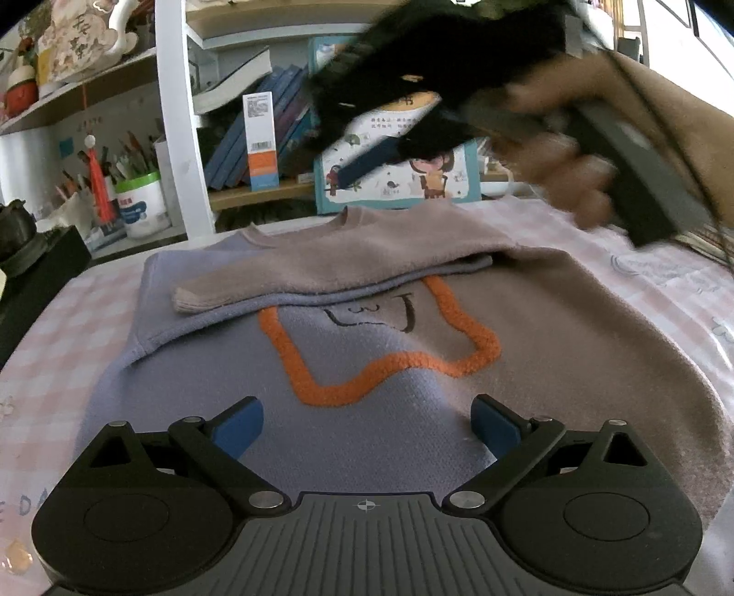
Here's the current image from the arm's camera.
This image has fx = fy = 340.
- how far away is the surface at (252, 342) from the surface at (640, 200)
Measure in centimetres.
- 22.0 cm.
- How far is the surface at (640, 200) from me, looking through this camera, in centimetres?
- 9.5 cm.
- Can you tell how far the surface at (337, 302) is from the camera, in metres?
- 0.247 m.
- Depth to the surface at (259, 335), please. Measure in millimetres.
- 213 mm.
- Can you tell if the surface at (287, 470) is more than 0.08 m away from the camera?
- Yep.
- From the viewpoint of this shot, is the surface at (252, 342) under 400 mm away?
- Yep.
